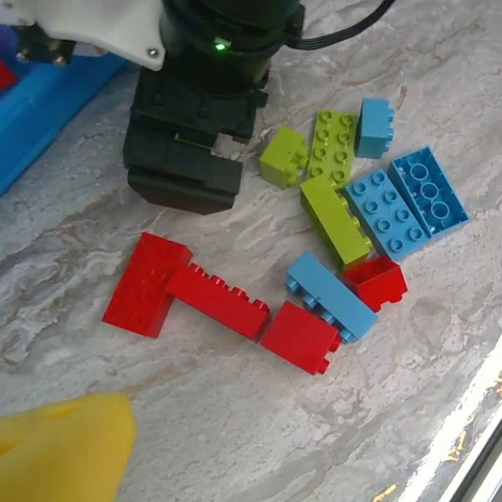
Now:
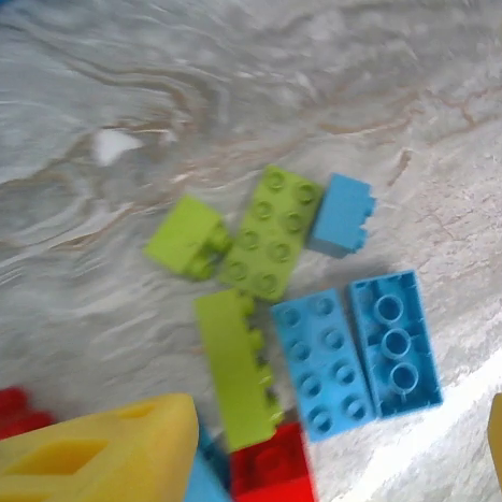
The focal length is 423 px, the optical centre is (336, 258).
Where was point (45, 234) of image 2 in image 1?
hidden
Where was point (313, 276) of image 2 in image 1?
[364, 173]
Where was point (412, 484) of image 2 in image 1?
[464, 287]
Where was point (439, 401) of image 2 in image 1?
[466, 218]
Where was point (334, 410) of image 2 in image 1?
[402, 236]
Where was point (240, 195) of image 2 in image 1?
[305, 134]
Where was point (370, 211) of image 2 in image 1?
[391, 118]
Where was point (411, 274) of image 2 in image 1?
[427, 149]
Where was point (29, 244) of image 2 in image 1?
hidden
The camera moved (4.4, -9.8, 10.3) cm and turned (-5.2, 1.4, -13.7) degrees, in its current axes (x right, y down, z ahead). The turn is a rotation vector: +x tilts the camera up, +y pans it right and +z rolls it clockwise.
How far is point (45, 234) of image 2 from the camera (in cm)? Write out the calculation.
Same point in image 1: hidden, so can't triangulate
Depth by eye ~ 20.0 cm
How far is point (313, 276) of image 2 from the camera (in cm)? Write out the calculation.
Same point in image 1: (364, 173)
Lens distortion: small
Without the rotation = (364, 173) rotated by (5.2, -1.4, 13.7) degrees = (379, 141)
Shift in y = 141 - 276 = -135 px
Pixels from centre = 141 - 258 = -117 px
Depth = (focal length * move down - pixels from centre * move ahead) / shift = (423 * (-9.8) - (-117) * 10.3) / (-135) = (-4145.4 - (-1205.1)) / (-135) = -2940.3 / (-135) = 21.8 cm
